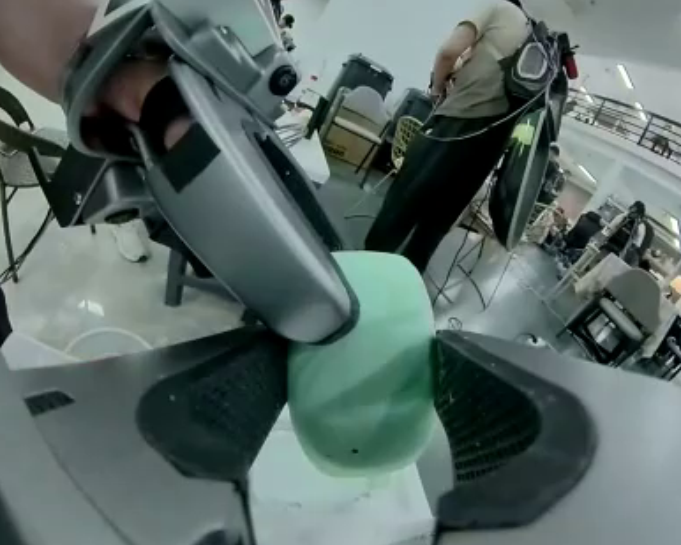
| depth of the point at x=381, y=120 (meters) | 2.11 |
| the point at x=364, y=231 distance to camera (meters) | 1.73 |
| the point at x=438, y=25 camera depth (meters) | 2.15 |
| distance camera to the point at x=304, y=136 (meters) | 0.91 |
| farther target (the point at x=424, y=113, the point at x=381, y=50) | point at x=424, y=113 |
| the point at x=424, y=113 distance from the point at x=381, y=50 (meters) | 0.89 |
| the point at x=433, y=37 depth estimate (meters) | 2.26 |
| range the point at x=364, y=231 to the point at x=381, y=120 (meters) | 1.17 |
